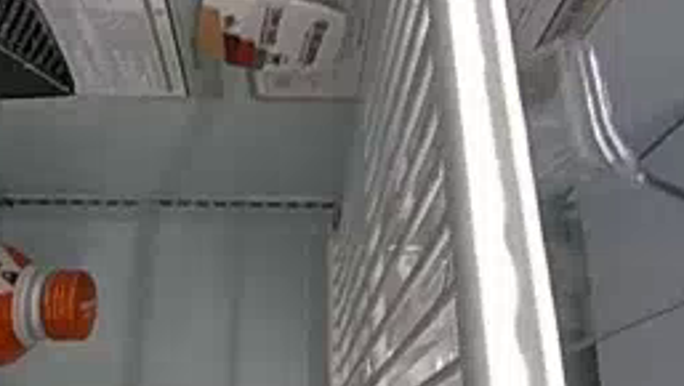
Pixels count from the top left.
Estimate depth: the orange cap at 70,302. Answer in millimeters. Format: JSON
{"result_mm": 294}

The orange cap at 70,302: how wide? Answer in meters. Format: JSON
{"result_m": 0.030}

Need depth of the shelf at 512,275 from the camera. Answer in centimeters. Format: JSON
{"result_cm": 9.9}

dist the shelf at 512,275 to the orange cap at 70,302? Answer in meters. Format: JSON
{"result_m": 0.246}

